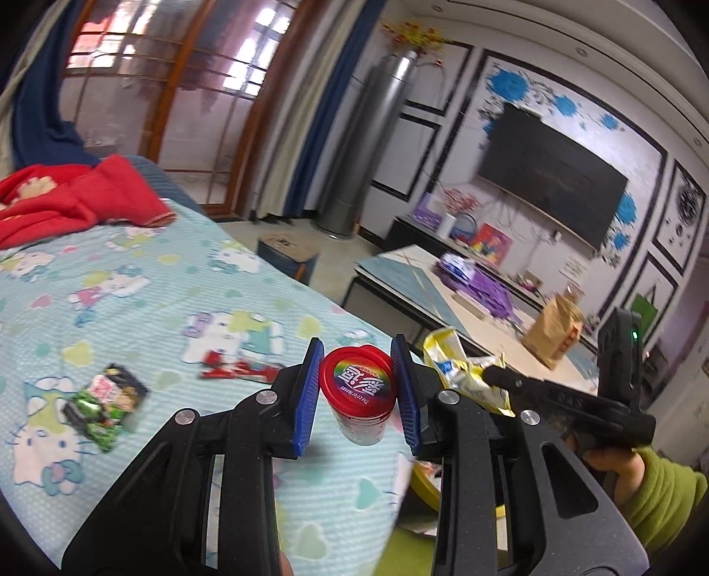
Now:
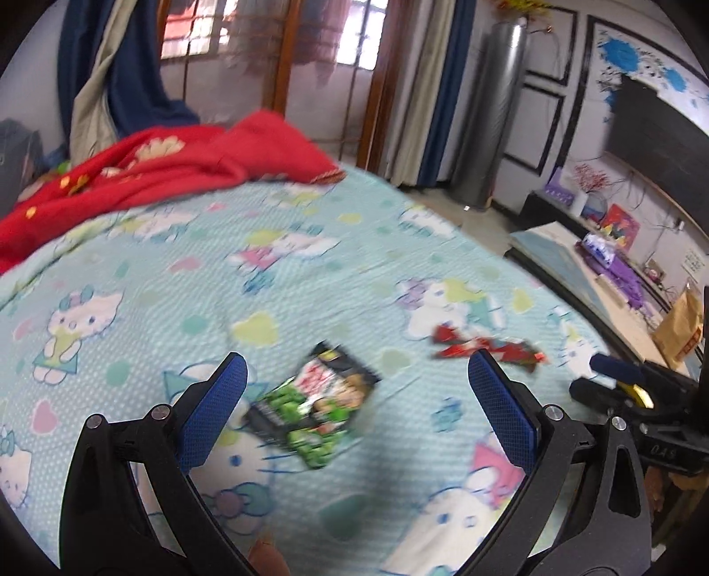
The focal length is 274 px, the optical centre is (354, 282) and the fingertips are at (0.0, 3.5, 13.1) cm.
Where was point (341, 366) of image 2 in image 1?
[121, 380]
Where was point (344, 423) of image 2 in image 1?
[119, 420]
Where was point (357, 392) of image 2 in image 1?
[130, 400]
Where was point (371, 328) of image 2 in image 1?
[157, 354]
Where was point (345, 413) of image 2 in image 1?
[121, 413]
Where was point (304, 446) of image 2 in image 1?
[97, 435]
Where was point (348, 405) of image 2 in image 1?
[123, 408]
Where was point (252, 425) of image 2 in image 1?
[68, 417]
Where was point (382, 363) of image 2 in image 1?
[158, 381]
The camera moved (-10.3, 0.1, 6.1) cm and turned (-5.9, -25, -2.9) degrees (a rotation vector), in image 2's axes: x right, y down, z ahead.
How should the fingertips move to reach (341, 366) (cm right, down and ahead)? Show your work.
Match in image 1: (121, 380)
Lens distortion: too large to triangulate
Depth ≈ 16.4 cm
Right of the camera ≈ -0.8 cm
Down from the camera ≈ 5.2 cm
From the fingertips = (right, down, depth) − fingertips = (-0.8, 5.2, 16.4) − (0.0, 3.5, 13.1) = (-0.8, 1.7, 3.3) cm
Between the fingers? no
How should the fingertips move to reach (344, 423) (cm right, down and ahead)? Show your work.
Match in image 1: (119, 420)
Lens distortion: too large to triangulate
Depth ≈ 13.9 cm
Right of the camera ≈ -0.6 cm
Down from the camera ≈ 7.9 cm
From the fingertips = (right, down, depth) − fingertips = (-0.6, 7.9, 13.9) − (0.0, 3.5, 13.1) = (-0.6, 4.4, 0.8) cm
Between the fingers? no
